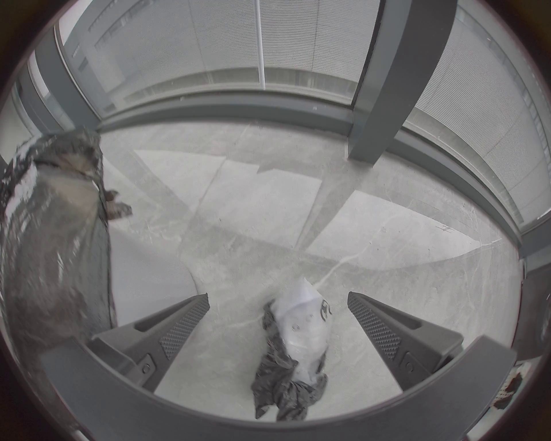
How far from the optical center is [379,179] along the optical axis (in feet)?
0.92

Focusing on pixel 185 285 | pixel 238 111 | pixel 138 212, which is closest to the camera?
pixel 185 285

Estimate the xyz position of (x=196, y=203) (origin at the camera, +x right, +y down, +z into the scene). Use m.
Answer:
(-0.153, -0.034, 0.268)

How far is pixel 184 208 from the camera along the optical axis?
26.5 cm

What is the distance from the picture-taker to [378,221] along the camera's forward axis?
0.25m

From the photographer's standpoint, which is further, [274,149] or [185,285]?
[274,149]

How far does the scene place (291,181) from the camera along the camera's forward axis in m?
0.28

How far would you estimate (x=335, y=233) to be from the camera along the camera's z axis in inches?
9.53

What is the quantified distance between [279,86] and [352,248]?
1.451 ft

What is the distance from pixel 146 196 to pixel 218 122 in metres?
0.28

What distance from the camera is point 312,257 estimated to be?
22.9 centimetres

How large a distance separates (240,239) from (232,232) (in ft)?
0.06

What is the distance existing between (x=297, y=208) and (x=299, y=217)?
0.02 m

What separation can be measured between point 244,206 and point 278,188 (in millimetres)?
71

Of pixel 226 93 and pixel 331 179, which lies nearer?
pixel 331 179

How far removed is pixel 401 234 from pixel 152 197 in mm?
532

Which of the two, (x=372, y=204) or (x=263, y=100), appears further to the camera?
(x=263, y=100)

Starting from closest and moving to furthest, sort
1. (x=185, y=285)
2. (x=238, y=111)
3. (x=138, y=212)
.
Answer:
(x=185, y=285) < (x=138, y=212) < (x=238, y=111)

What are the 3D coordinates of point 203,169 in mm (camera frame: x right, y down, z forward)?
(-158, -113, 299)

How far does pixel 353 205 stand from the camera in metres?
0.26

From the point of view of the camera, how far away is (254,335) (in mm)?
188

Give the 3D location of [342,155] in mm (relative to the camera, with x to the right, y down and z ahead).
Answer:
(152, -150, 305)

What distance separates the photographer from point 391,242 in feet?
0.76
